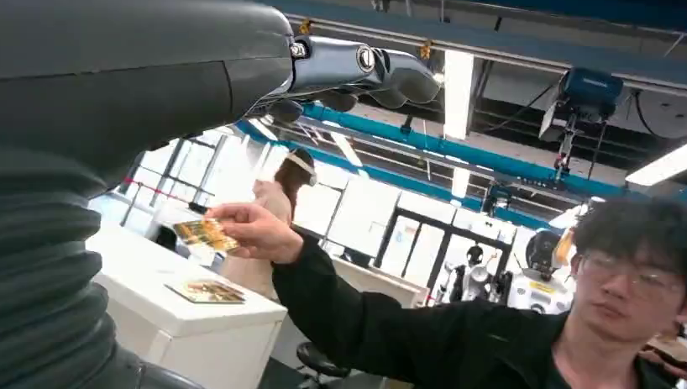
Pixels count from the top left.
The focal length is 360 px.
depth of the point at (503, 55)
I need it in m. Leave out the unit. 2.52
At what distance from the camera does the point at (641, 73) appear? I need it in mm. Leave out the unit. 2126
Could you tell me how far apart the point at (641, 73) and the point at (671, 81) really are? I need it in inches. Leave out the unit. 6
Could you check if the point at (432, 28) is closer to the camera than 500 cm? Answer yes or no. Yes.
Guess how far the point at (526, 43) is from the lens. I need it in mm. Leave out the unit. 2494
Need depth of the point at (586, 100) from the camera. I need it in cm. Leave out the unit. 198
